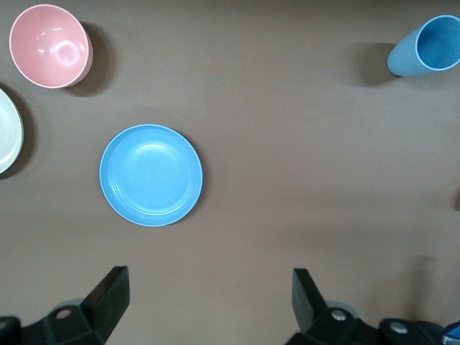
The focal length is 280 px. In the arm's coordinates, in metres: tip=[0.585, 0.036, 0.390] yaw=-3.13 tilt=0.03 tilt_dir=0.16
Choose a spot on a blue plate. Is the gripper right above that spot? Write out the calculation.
Blue plate: at (151, 172)
Spot straight below the gripper: (230, 180)
Error right in the picture ≈ -0.155 m
Error up in the picture ≈ 0.017 m
Picture right, in the arm's axes = (cos(yaw), sin(yaw)) = (cos(-3.13), sin(-3.13)) = (-1.000, -0.012)
Picture up, in the arm's axes = (-sin(yaw), cos(yaw)) = (0.012, -1.000)
Move = error right × picture right + error up × picture up = -0.155 × (-1.000, -0.012) + 0.017 × (0.012, -1.000) = (0.155, -0.015) m
Goal = tip + move = (0.585, 0.036) + (0.155, -0.015) = (0.740, 0.021) m
Length of the move = √(0.155² + (-0.015)²) = 0.156 m
Lined up (within 0.02 m)? 0.156 ≥ 0.02, so no
